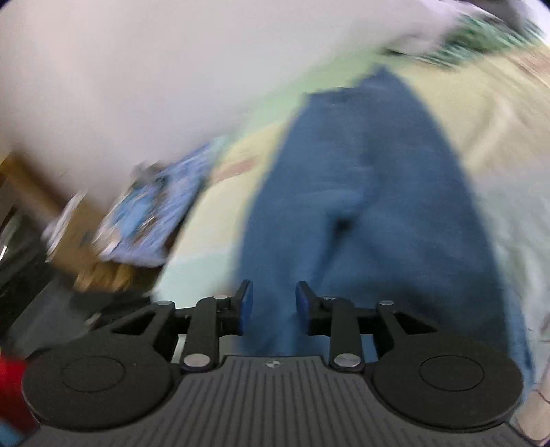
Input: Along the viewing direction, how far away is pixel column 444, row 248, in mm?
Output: 152 mm
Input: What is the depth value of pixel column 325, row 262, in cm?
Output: 22.6 cm
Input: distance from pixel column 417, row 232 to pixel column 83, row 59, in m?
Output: 1.154 m
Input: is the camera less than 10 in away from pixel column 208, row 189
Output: nope
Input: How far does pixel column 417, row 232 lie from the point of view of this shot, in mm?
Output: 176 mm
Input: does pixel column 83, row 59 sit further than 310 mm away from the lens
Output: yep
